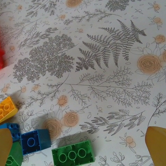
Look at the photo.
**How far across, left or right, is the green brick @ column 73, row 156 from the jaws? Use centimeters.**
0.7 cm to the left

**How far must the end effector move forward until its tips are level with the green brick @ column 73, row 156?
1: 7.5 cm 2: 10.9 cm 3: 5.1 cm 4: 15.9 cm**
1: 7.5 cm

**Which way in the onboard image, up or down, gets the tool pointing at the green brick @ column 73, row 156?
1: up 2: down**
2: down

